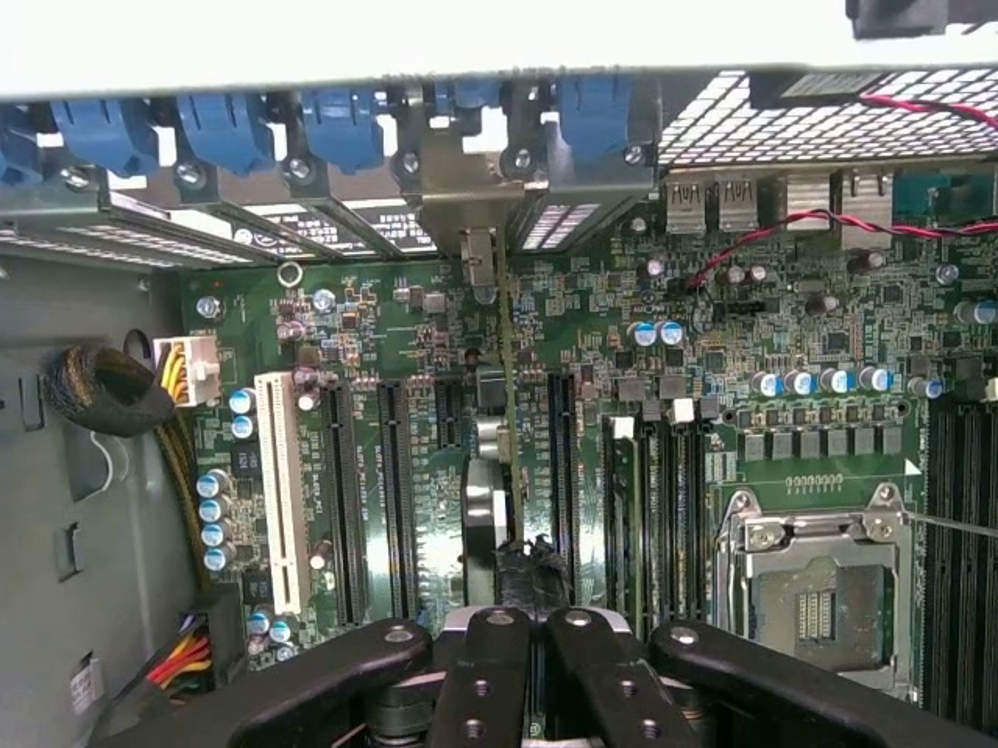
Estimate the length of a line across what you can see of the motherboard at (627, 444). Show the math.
Physical span ≈ 27.7 cm
Edge pixels: (195, 422), (932, 460)
Apparent span = √((932 − 195)² + (460 − 422)²) = 738 px
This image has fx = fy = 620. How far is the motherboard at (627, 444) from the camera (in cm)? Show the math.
Distance from the camera = focal length × physical span ÷ apparent span = 620 × 27.7 ÷ 738 = 23.3 cm
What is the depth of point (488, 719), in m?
0.075
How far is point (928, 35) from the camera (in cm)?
7.3
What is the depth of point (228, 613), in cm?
21.8
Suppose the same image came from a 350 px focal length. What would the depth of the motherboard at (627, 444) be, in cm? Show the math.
Distance from the camera = focal length × physical span ÷ apparent span = 350 × 27.7 ÷ 738 = 13.1 cm
